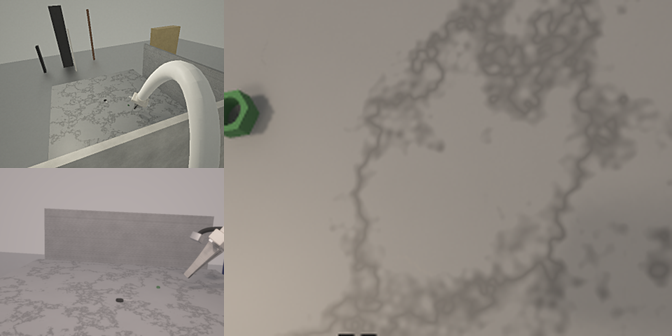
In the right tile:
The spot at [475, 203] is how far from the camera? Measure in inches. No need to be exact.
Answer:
6 inches
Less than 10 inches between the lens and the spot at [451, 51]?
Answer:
yes
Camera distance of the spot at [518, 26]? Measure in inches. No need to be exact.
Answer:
6 inches
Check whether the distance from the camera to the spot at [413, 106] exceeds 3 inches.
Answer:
yes
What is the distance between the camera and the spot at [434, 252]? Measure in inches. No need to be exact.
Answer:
6 inches
